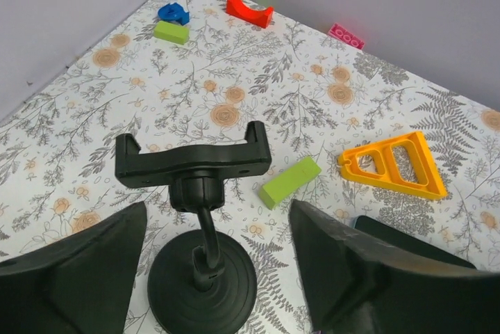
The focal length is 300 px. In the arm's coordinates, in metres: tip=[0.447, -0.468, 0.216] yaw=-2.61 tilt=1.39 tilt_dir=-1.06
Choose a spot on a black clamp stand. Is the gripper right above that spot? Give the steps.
Black clamp stand: at (193, 293)
Going straight down, the gripper lands at: (217, 207)
Error right in the image ≈ -0.012 m
Error up in the image ≈ -0.017 m
Image right, in the arm's axes = (cos(yaw), sin(yaw)) = (cos(-2.61), sin(-2.61)) = (-0.862, -0.507)
Image up, in the arm's axes = (-sin(yaw), cos(yaw)) = (0.507, -0.862)
Move = error right · image right + error up · image up = -0.012 · (-0.862, -0.507) + (-0.017) · (0.507, -0.862) = (0.002, 0.021) m
New position = tip + move = (0.447, -0.468) + (0.002, 0.021) = (0.449, -0.447) m
Distance to move = √(0.002² + 0.021²) = 0.021 m
Lined up (within 0.02 m)? 0.021 ≥ 0.02, so no
